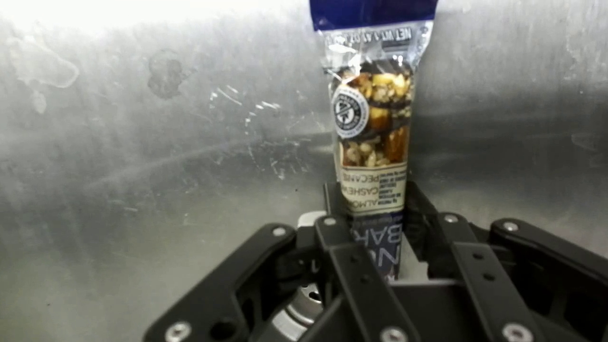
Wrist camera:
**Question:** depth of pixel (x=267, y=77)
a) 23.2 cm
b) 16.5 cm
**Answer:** b

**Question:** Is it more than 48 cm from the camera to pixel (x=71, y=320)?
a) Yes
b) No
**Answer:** b

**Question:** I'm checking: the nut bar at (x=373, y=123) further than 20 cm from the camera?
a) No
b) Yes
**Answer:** a

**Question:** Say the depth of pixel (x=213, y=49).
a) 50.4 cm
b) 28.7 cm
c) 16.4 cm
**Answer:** c

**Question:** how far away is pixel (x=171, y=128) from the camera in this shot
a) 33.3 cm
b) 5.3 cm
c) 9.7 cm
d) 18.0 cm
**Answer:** d

